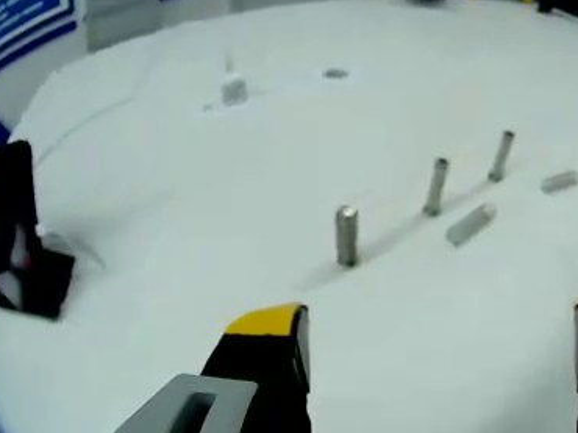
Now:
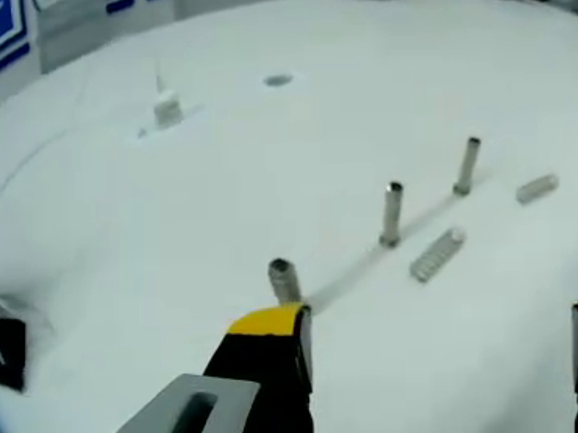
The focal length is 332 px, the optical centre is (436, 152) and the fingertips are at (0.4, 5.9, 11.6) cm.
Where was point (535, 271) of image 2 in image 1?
[553, 249]
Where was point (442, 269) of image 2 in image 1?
[474, 237]
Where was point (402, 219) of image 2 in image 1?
[444, 193]
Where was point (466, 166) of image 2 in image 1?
[500, 156]
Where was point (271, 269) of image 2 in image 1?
[338, 213]
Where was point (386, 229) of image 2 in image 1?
[430, 199]
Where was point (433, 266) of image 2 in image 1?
[466, 233]
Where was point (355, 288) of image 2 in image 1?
[398, 247]
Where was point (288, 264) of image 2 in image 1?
[353, 211]
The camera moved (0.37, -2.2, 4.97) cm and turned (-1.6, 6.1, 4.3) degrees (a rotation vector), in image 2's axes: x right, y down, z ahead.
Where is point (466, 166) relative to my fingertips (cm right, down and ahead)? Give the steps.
Same point in image 1: (500, 156)
Lens distortion: small
Corrected for the turn = (500, 156) rotated by (1.6, -6.1, -4.3) degrees = (464, 143)
Disparity in y = 143 - 166 = -23 px
Pixels from centre = 143 - 152 = -9 px
Depth = (focal length * move down - pixels from centre * move ahead) / disparity = (332 * (-2.2) - (-9) * 4.97) / (-23) = (-730.4 - (-44.73)) / (-23) = -685.67 / (-23) = 29.8 cm
Right of the camera = (x - centre x) * depth / focal length = (466 - 436) * 29.8 / 332 = 2.7 cm
Down from the camera = (y - centre y) * depth / focal length = (166 - 152) * 29.8 / 332 = 1.3 cm
From the fingertips = (right, down, depth) - fingertips = (2.7, 1.3, 29.8) - (0.4, 5.9, 11.6) = (2.3, -4.6, 18.2) cm
Is that point where the fingertips would close? no
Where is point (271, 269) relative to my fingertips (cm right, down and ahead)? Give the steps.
Same point in image 1: (338, 213)
Lens distortion: too large to triangulate
Depth: about 15.0 cm
Right of the camera: about -8.6 cm
Down from the camera: about 6.1 cm
From the fingertips = (right, down, depth) - fingertips = (-8.6, 6.1, 15.0) - (0.4, 5.9, 11.6) = (-9.0, 0.2, 3.4) cm
Is that point where the fingertips would close? no
